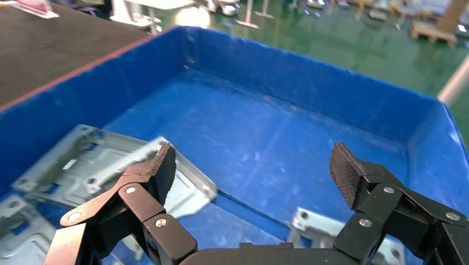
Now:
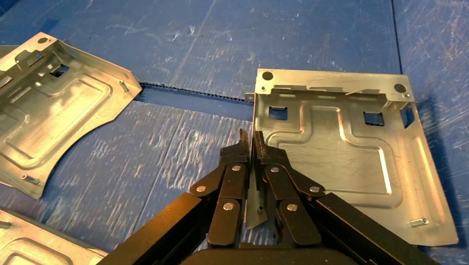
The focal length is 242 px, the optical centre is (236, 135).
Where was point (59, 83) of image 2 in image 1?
hidden
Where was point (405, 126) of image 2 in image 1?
out of view
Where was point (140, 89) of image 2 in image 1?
[216, 195]
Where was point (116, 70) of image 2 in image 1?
[203, 178]
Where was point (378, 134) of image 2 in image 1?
out of view
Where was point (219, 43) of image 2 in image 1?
[275, 172]
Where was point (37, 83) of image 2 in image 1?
hidden
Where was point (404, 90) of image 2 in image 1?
[400, 259]
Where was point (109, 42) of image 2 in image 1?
[199, 148]
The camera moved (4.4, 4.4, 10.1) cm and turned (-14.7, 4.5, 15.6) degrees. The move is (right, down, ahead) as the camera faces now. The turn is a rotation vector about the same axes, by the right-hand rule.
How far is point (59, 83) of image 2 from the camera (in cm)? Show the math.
Same point in image 1: hidden, so can't triangulate
Depth ≈ 21.8 cm
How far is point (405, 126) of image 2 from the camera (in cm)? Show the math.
Same point in image 1: out of view, so can't triangulate
Depth ≈ 17.3 cm
